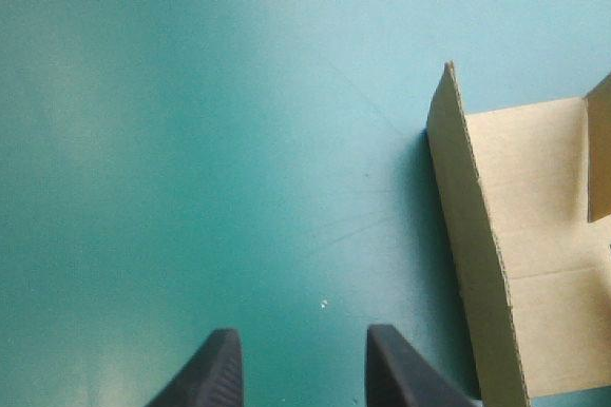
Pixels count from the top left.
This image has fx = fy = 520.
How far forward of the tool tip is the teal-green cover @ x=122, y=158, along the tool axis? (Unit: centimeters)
24.9 cm in the pointing direction.
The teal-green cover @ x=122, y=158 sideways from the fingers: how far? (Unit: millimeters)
About 118 mm to the left.
